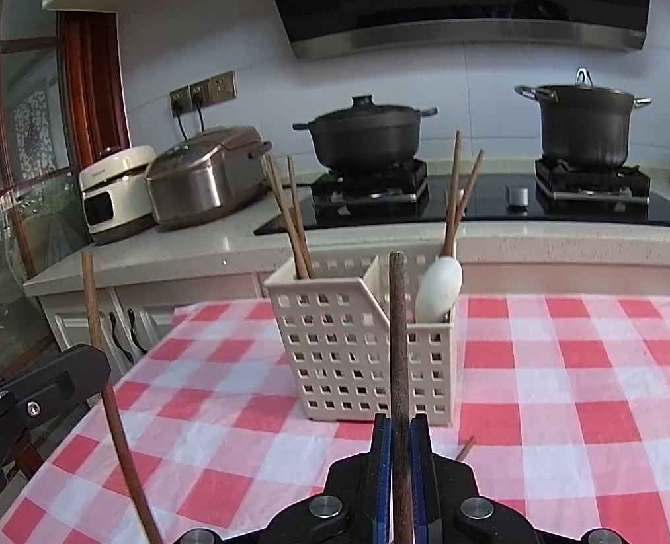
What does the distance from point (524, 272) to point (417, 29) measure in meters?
0.69

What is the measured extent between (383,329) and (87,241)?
147.9 centimetres

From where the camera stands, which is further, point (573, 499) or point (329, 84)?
point (329, 84)

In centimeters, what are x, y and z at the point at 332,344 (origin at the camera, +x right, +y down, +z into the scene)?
(-0.3, 5.8, 32.9)

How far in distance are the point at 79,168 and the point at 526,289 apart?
1449mm

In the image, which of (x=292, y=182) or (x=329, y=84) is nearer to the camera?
(x=292, y=182)

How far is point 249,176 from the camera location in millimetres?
1001

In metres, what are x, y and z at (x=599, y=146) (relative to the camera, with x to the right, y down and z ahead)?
(0.471, -0.252, 0.614)

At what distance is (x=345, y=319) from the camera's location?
1.047 ft

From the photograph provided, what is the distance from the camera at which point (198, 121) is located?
1226 millimetres

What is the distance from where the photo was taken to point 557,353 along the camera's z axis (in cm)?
39.8

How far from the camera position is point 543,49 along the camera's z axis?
86.0cm

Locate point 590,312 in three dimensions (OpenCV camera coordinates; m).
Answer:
(0.338, 0.046, 0.464)

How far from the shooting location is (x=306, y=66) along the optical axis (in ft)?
3.51

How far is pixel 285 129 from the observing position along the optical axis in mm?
1161

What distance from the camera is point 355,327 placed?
0.32m

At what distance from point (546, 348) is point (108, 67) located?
157.8 cm

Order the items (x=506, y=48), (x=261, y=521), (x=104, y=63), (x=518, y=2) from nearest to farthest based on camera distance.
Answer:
(x=261, y=521) < (x=518, y=2) < (x=506, y=48) < (x=104, y=63)

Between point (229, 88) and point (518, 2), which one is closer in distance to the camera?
point (518, 2)

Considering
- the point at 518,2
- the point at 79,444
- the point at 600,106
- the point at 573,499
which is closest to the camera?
the point at 573,499

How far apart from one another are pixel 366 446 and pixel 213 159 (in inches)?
29.66

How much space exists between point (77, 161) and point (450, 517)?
5.145ft

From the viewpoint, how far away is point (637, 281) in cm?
47.4
